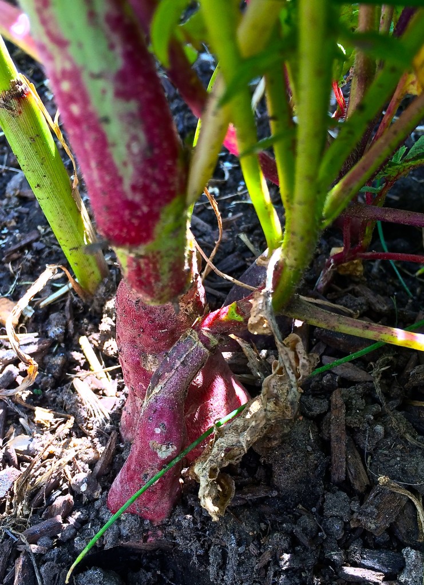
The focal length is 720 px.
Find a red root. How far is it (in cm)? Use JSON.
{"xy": [166, 395], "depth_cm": 35.5}
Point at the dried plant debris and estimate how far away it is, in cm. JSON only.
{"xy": [253, 424], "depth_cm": 33.7}
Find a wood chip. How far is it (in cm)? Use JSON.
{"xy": [338, 437], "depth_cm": 40.0}
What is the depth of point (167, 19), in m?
0.23
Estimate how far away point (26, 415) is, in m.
0.44
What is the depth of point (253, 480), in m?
0.39
